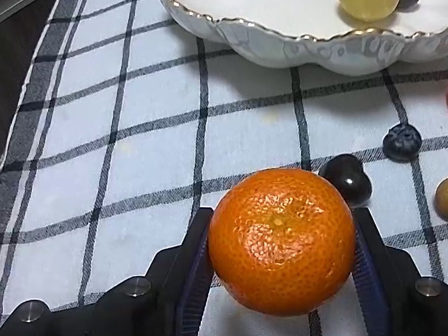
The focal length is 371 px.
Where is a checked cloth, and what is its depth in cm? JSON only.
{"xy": [142, 147], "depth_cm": 21.5}
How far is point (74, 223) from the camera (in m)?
0.184
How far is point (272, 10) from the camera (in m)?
0.281
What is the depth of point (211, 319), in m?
0.151
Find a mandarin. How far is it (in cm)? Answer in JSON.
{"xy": [282, 241], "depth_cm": 9.1}
